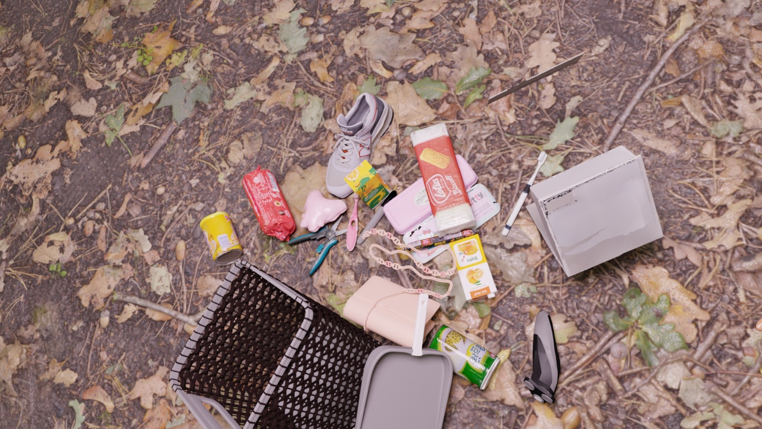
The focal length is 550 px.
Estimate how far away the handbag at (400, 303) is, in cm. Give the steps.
Opposite edges: (404, 243), (367, 331)
True size across the view ≈ 17.7 cm
Size in the image = √((404 − 367)² + (331 − 243)²) = 95 px
Depth = focal length × true size / size in the image = 550 × 17.7 / 95 = 102.5 cm
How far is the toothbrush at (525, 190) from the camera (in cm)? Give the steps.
Opposite edges: (545, 152), (503, 235)
True size across the view ≈ 18.4 cm
Size in the image = √((545 − 503)² + (235 − 152)²) = 93 px
Depth = focal length × true size / size in the image = 550 × 18.4 / 93 = 108.8 cm
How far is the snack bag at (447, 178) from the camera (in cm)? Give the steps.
Opposite edges: (428, 126), (458, 231)
True size across the view ≈ 21.6 cm
Size in the image = √((458 − 428)² + (231 − 126)²) = 109 px
Depth = focal length × true size / size in the image = 550 × 21.6 / 109 = 109.0 cm
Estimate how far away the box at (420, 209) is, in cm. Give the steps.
Opposite edges: (403, 241), (483, 185)
True size across the view ≈ 19.8 cm
Size in the image = √((483 − 403)² + (241 − 185)²) = 98 px
Depth = focal length × true size / size in the image = 550 × 19.8 / 98 = 111.1 cm
